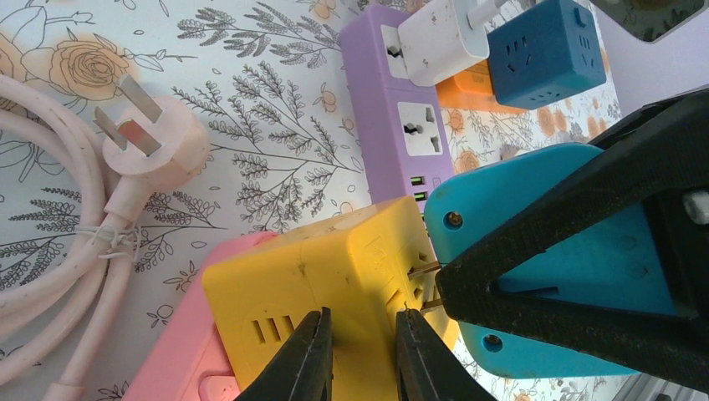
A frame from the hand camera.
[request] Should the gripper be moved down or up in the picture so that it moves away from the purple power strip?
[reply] down
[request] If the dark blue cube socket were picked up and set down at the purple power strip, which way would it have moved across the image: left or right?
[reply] left
